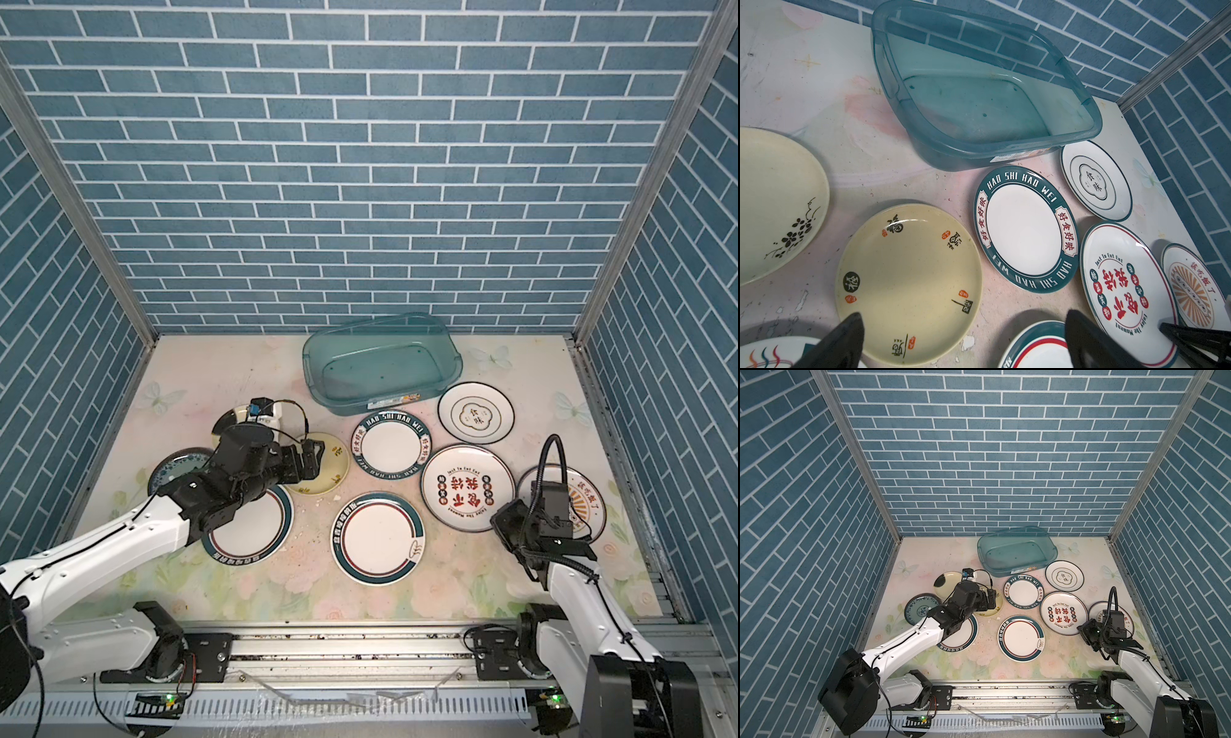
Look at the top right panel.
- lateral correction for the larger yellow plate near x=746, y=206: 0.211 m to the left.
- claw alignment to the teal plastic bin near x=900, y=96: 0.068 m to the left, 0.079 m up.
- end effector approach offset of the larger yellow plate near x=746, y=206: 0.112 m.
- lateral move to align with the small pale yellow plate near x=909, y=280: 0.061 m to the left.
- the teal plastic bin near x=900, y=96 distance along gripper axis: 0.175 m.
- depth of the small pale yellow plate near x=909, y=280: 0.227 m.
